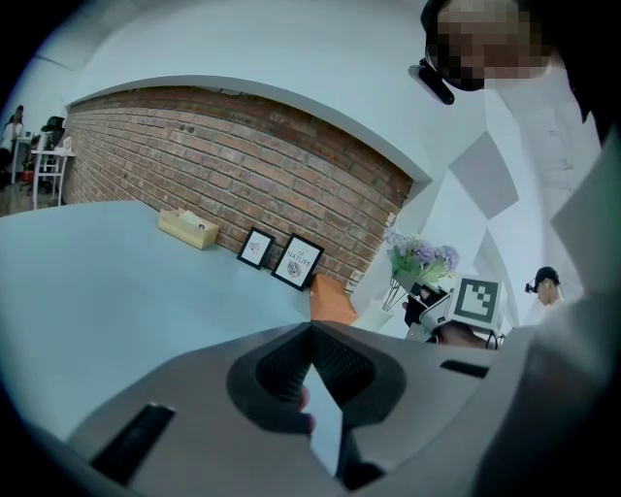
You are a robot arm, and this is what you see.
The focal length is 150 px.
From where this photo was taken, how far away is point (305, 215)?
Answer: 603 mm
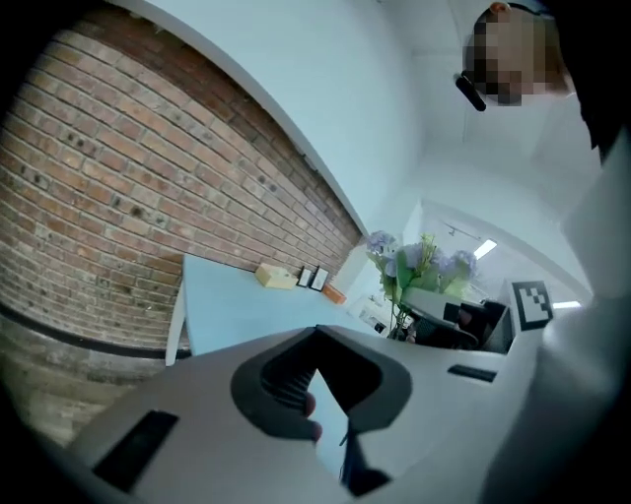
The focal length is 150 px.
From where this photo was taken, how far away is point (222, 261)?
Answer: 655 mm
